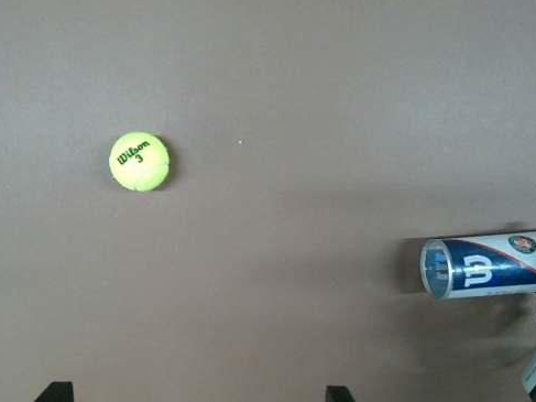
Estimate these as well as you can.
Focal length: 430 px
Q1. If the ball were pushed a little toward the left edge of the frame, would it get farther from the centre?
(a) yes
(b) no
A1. (a)

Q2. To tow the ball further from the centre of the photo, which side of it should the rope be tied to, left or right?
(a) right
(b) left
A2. (b)

